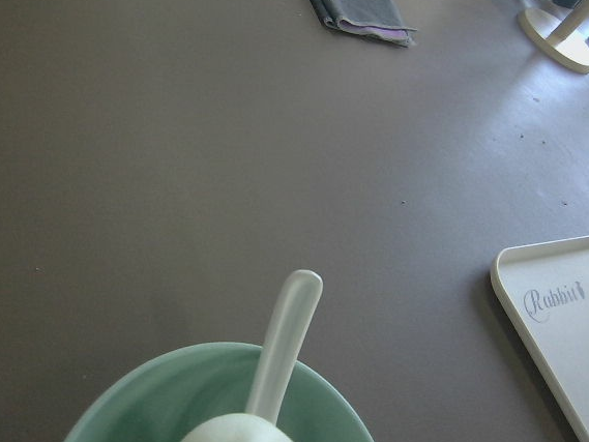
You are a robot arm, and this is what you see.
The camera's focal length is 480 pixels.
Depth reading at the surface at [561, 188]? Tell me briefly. About 520 mm from the camera.
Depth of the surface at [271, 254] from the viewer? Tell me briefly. The camera is 313 mm from the surface at [271, 254].
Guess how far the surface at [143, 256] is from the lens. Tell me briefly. Roughly 275 mm from the viewpoint.
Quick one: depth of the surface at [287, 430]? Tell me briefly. 224 mm.
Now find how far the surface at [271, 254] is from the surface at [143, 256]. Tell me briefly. The distance is about 81 mm.
